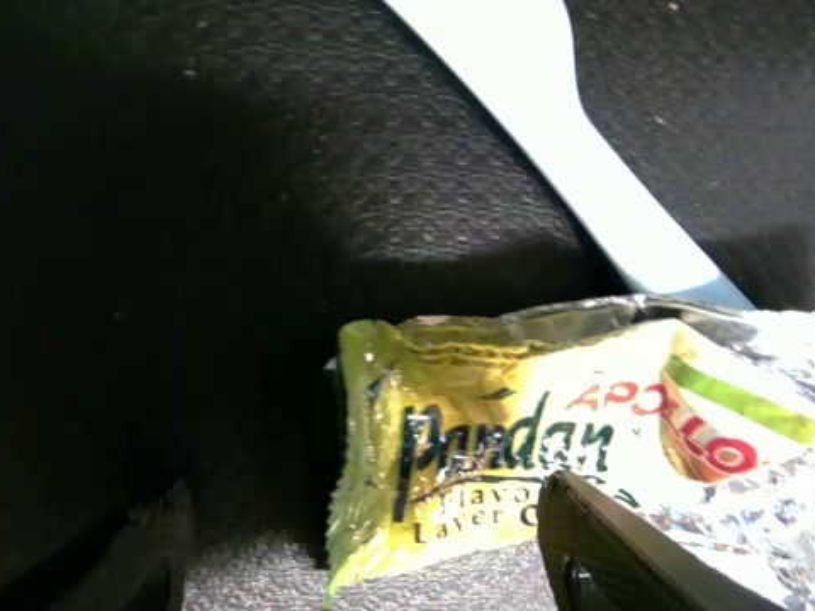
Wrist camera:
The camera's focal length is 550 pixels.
Someone facing the camera is told to glance toward the wrapper. With 12 o'clock straight ahead, should they glance nearer 9 o'clock or 3 o'clock?
Answer:
9 o'clock
Is the gripper's right side, from the camera's view, the side facing the wrapper?
Answer:
yes
